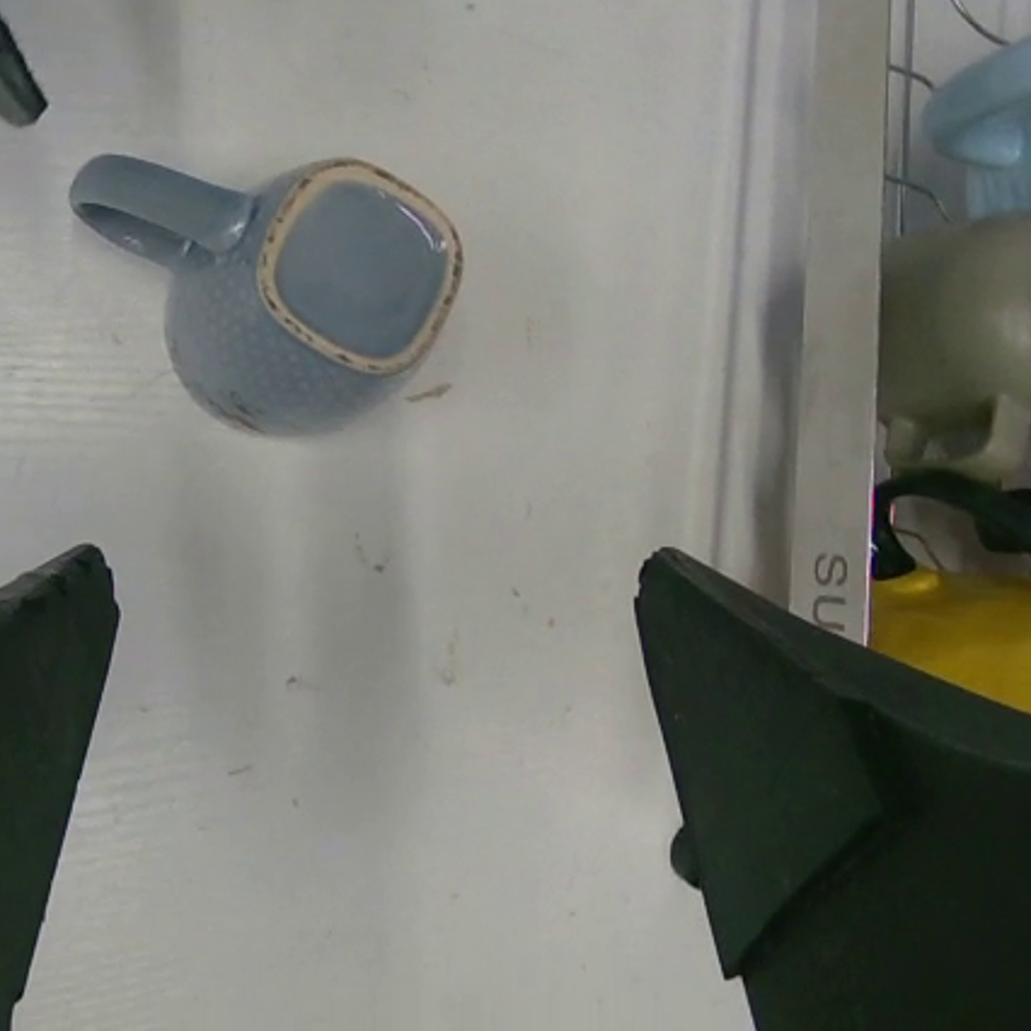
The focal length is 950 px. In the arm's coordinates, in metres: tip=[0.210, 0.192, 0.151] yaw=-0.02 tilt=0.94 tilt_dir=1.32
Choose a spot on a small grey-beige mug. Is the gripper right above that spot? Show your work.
Small grey-beige mug: pixel (1008, 310)
Spot straight below the gripper: (241, 527)
Error right in the picture ≈ 0.186 m
Error up in the picture ≈ 0.060 m
Picture right, in the arm's axes = (cos(yaw), sin(yaw)) = (cos(-0.02), sin(-0.02)) = (1.000, -0.020)
Picture up, in the arm's axes = (-sin(yaw), cos(yaw)) = (0.020, 1.000)
Move = error right × picture right + error up × picture up = 0.186 × (1.000, -0.020) + 0.060 × (0.020, 1.000) = (0.187, 0.056) m
New position = tip + move = (0.210, 0.192) + (0.187, 0.056) = (0.397, 0.248) m
Distance to move = √(0.187² + 0.056²) = 0.195 m
Lined up (within 0.02 m)? 0.195 ≥ 0.02, so no
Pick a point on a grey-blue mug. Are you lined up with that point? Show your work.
Grey-blue mug: pixel (315, 281)
Spot straight below the gripper: (241, 527)
Error right in the picture ≈ 0.002 m
Error up in the picture ≈ 0.056 m
Picture right, in the arm's axes = (cos(yaw), sin(yaw)) = (cos(-0.02), sin(-0.02)) = (1.000, -0.020)
Picture up, in the arm's axes = (-sin(yaw), cos(yaw)) = (0.020, 1.000)
Move = error right × picture right + error up × picture up = 0.002 × (1.000, -0.020) + 0.056 × (0.020, 1.000) = (0.003, 0.056) m
New position = tip + move = (0.210, 0.192) + (0.003, 0.056) = (0.213, 0.248) m
Distance to move = √(0.003² + 0.056²) = 0.056 m
Lined up (within 0.02 m)? 0.056 ≥ 0.02, so no
